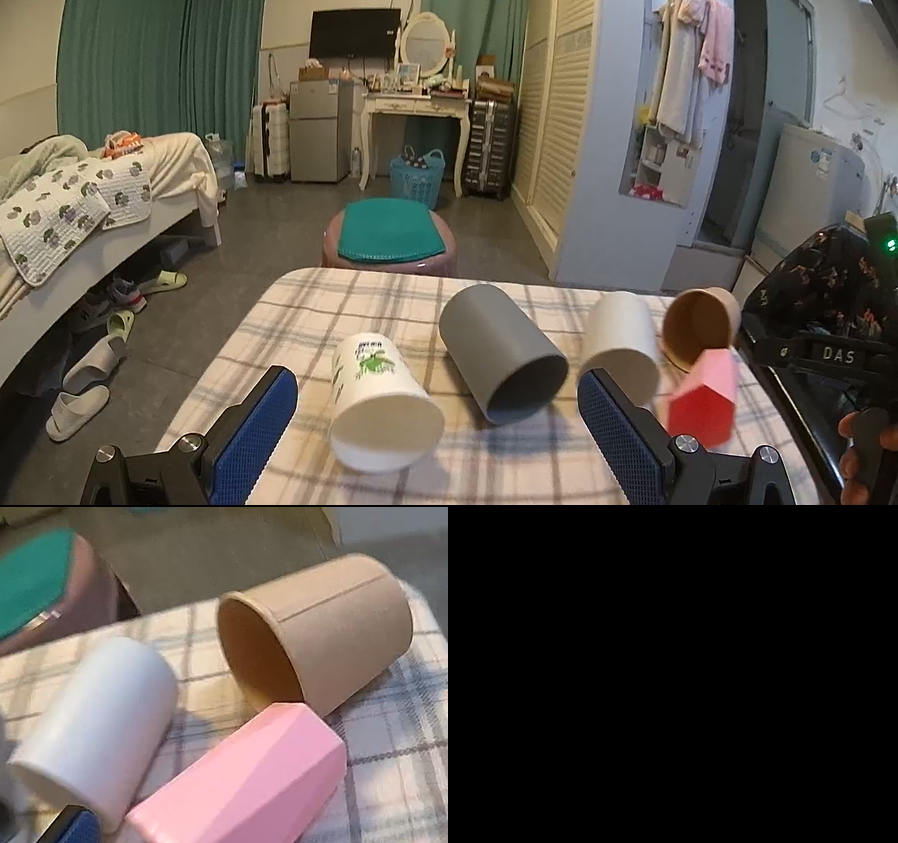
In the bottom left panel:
nearest to cam (the faceted pink cup at 239,811|the plain white cup at 101,725) ... The faceted pink cup.
the tan cup at 319,636 tip-to-tip length ... 11.8 centimetres.
width of the tan cup at 319,636 ... 7.8 centimetres.
3D distance between the plain white cup at 101,725 and the faceted pink cup at 239,811 ... 9.3 centimetres.
